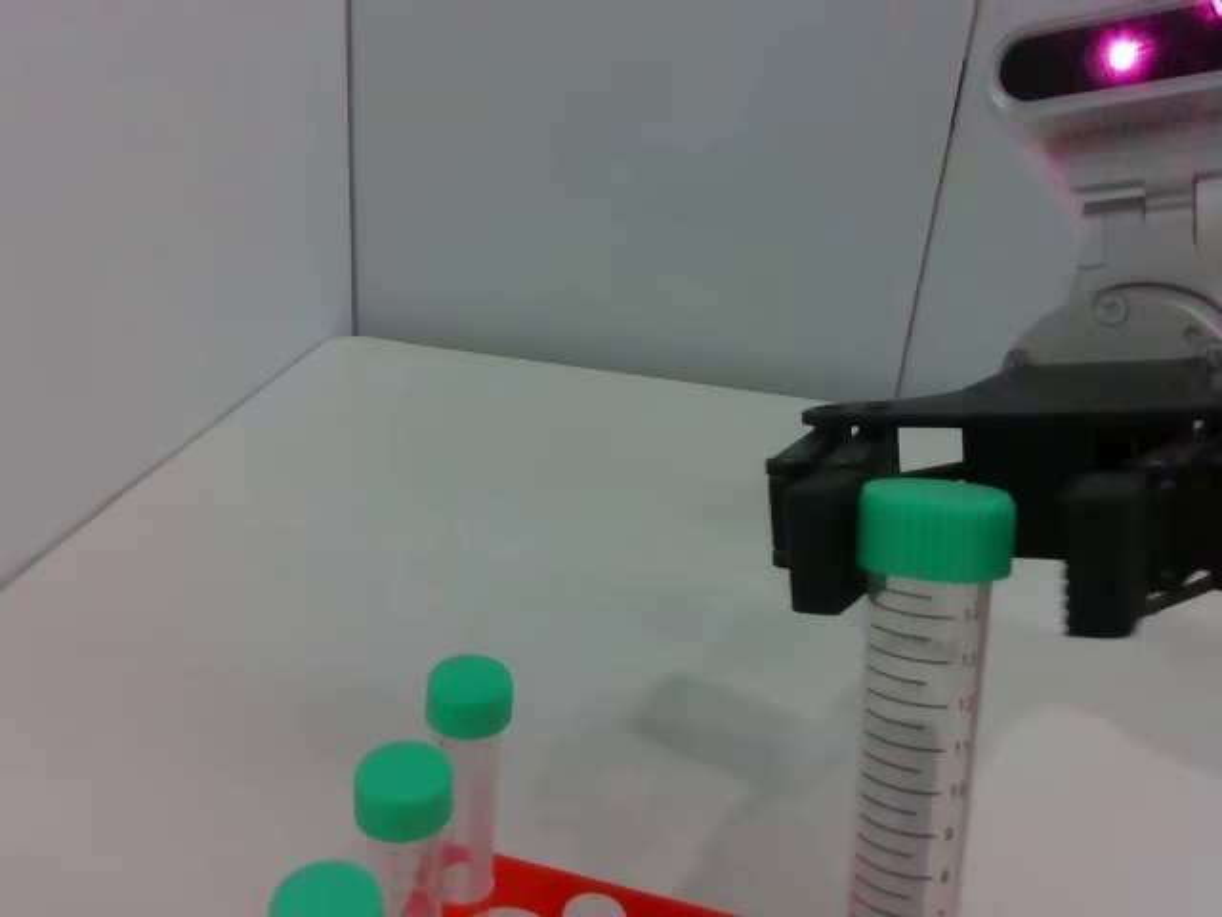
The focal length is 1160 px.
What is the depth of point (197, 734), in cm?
42.6
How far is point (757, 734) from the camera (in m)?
0.456
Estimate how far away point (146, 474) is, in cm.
59.3
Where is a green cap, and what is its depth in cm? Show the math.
Position in the image: (405, 782)
Opposite edges: (403, 742), (403, 841)
Span in the image = 841 - 742 = 99 px
Actual span ~ 2.1 cm
Depth = focal length * actual span / span in the image = 1160 * 2.1 / 99 = 24.6 cm
